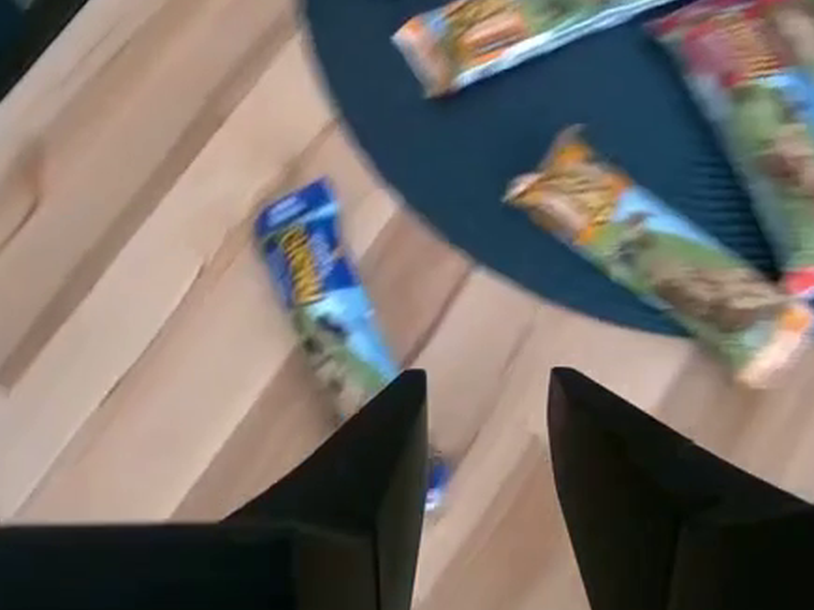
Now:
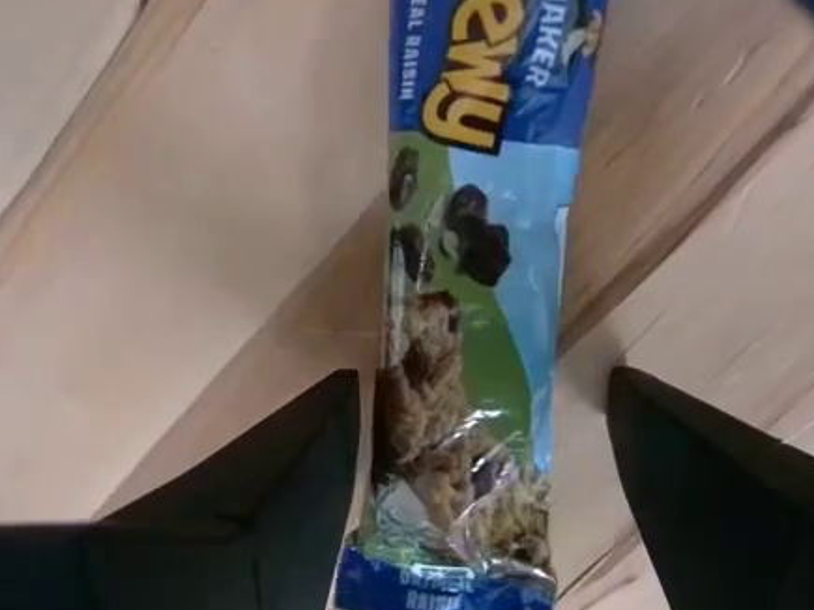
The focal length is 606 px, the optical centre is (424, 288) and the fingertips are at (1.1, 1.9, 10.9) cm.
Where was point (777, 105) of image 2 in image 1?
[452, 282]
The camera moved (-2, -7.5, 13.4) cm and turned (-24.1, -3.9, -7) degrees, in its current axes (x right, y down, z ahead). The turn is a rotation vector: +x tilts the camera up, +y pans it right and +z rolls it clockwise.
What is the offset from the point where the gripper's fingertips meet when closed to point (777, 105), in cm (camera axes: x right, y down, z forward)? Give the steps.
Same point in image 1: (452, 282)
Lens distortion: small
Corrected for the turn = (452, 282) rotated by (24.1, 3.9, 7) degrees = (516, 16)
Shift in x = 516 − 777 = -261 px
Pixels from centre = 516 − 424 = 92 px
Depth = (focal length × move right − pixels from centre × move ahead) / shift = (606 × (-2) − 92 × 13.4) / (-261) = (-1212 − 1232.8) / (-261) = -2444.8 / (-261) = 9.4 cm
Right of the camera = (x − centre x) × depth / focal length = (777 − 424) × 9.4 / 606 = 5.5 cm
Down from the camera = (y − centre y) × depth / focal length = (105 − 288) × 9.4 / 606 = -2.8 cm
Offset = (right, down, depth) − fingertips = (5.5, -2.8, 9.4) − (1.1, 1.9, 10.9) = (4.4, -4.7, -1.5) cm
Is that point where the fingertips would close? no
